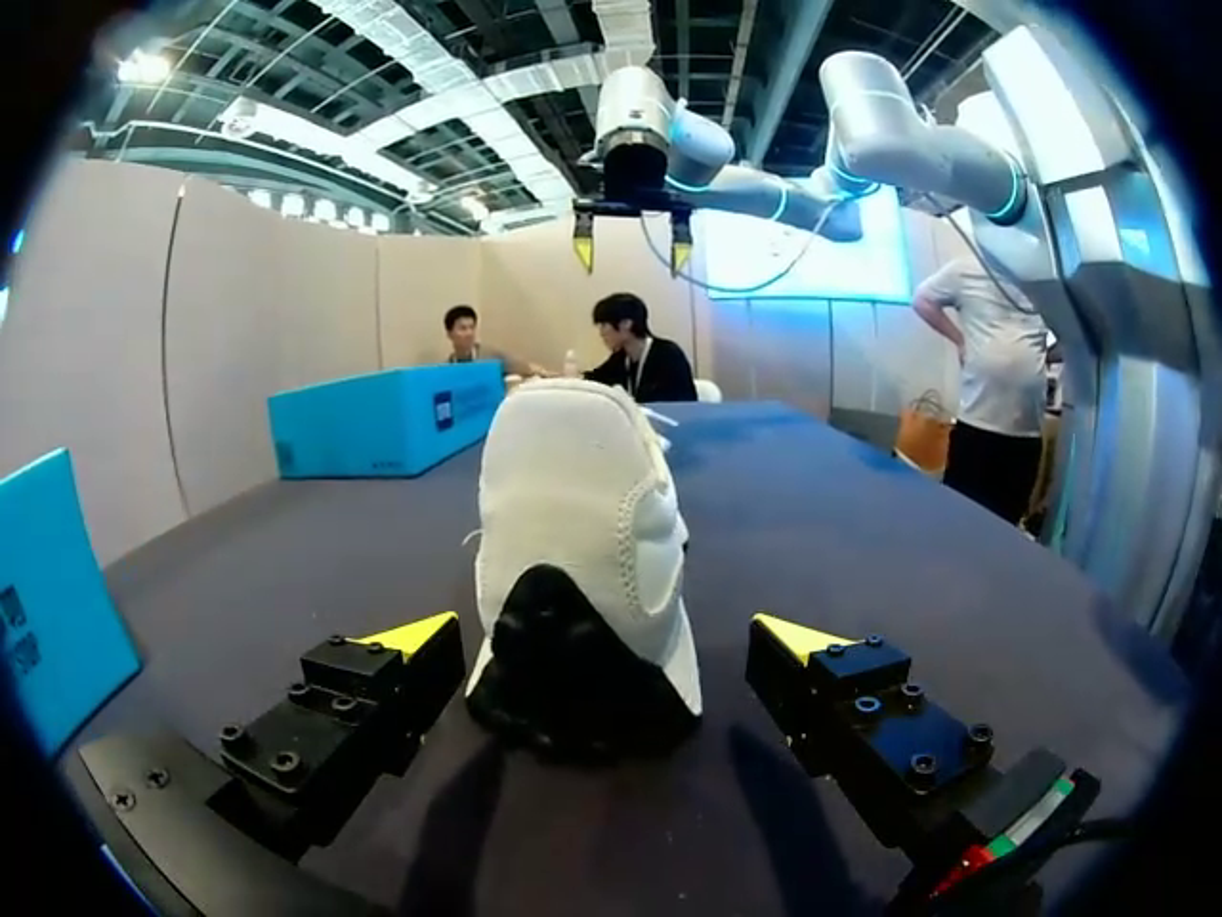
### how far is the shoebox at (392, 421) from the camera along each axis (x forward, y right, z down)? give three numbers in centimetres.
46.2, -27.5, -5.9

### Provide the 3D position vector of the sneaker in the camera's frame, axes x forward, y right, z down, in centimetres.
10.3, -0.6, 5.8

